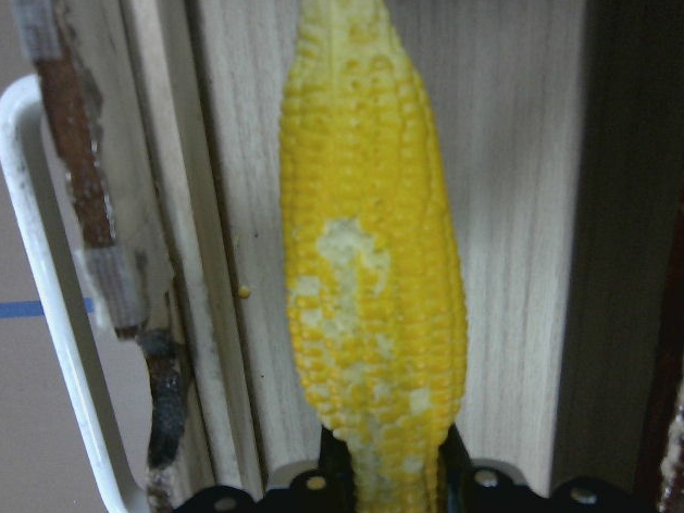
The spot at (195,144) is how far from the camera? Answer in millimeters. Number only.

156

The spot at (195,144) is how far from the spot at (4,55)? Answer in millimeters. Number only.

186

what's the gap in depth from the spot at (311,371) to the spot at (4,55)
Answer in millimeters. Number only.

143

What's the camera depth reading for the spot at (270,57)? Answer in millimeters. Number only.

170

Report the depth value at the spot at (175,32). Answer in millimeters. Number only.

144

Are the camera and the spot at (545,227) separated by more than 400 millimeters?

Nope.

